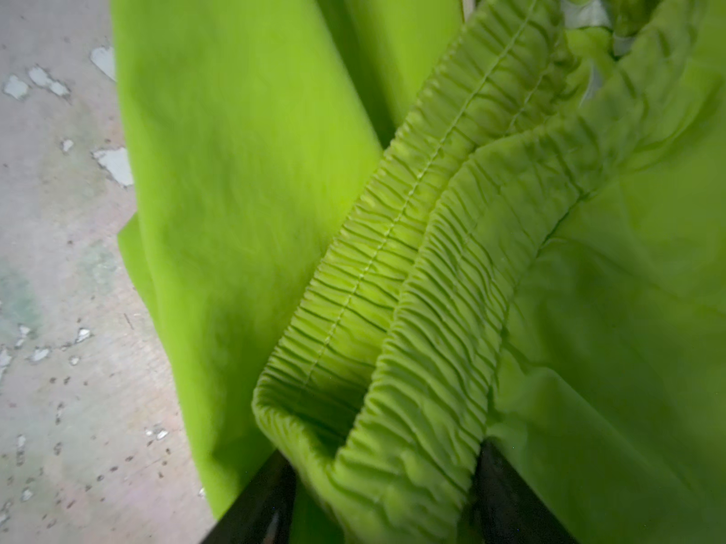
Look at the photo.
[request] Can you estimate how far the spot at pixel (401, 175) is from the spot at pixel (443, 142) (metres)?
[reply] 0.015 metres
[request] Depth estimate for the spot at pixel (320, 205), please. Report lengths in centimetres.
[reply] 10.0 centimetres
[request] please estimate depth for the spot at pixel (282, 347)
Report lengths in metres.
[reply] 0.087 metres
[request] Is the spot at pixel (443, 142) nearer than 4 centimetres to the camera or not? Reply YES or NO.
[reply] NO
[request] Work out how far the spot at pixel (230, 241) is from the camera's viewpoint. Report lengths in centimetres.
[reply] 9.4 centimetres
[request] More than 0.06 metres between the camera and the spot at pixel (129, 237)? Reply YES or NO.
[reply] YES
